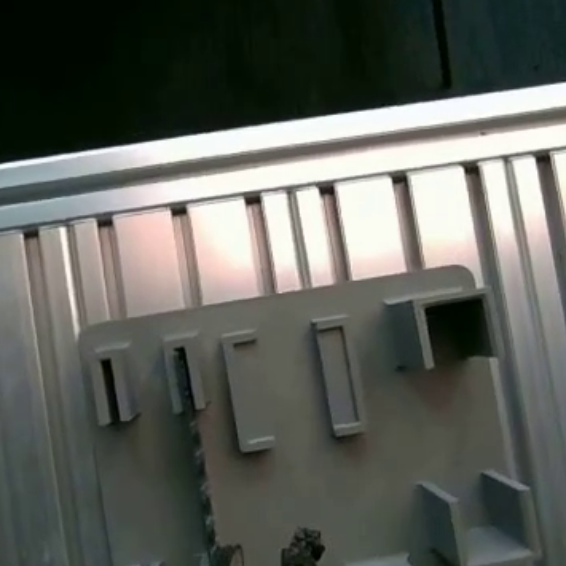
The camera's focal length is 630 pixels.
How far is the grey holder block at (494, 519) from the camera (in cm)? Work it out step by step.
Real size ≈ 5.2 cm
Edges: (425, 531), (532, 513)
Size in pixels = √((532 - 425)² + (531 - 513)²) = 109 px
Depth = focal length · real size / size in pixels = 630 · 5.2 / 109 = 30.1 cm
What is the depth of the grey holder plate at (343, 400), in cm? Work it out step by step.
Real size ≈ 20.8 cm
Edges: (107, 517), (507, 453)
Size in pixels = √((507 - 107)² + (517 - 453)²) = 405 px
Depth = focal length · real size / size in pixels = 630 · 20.8 / 405 = 32.4 cm
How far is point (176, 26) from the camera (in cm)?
118.1
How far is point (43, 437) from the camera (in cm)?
32.8
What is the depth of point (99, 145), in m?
1.164
